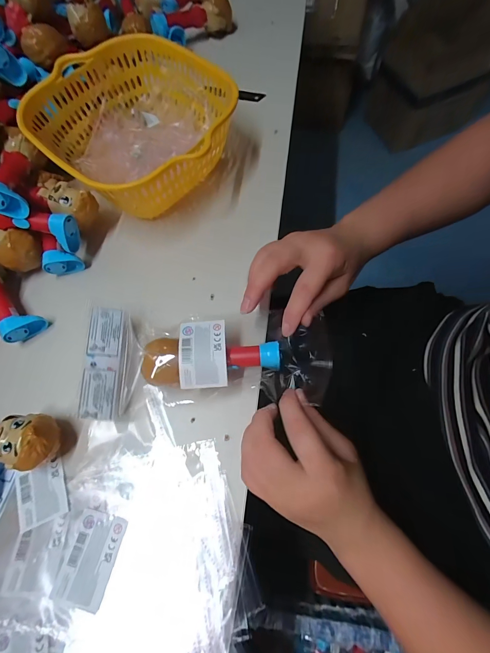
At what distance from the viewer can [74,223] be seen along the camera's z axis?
30.7 cm

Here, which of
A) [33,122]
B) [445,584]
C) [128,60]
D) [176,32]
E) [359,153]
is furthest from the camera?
[359,153]

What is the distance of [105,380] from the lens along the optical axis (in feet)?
0.866

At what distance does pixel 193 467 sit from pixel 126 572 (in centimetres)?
8.6

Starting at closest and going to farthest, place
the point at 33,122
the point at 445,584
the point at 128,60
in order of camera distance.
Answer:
1. the point at 445,584
2. the point at 33,122
3. the point at 128,60

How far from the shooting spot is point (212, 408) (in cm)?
28.0

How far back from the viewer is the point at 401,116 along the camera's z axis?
4.217ft

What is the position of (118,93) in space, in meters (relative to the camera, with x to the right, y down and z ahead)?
(-0.158, -0.292, 0.378)

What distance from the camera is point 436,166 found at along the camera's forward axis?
0.330m

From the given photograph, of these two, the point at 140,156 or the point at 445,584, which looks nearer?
the point at 445,584

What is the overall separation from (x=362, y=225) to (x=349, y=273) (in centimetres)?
7.0

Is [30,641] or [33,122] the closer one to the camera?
[30,641]

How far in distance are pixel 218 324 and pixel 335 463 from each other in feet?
0.464

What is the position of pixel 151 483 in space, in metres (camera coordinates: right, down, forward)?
(-0.080, 0.135, 0.259)

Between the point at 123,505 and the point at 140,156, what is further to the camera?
the point at 140,156

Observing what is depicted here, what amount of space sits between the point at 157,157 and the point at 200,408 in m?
0.278

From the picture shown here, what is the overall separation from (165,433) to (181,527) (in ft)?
0.246

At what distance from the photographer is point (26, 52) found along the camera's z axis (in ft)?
1.152

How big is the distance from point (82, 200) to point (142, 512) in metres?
0.298

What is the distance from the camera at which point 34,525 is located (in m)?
0.248

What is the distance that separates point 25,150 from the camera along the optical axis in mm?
321

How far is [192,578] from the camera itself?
0.229m

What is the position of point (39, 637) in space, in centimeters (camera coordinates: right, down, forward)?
(-14.8, 22.4, 21.7)
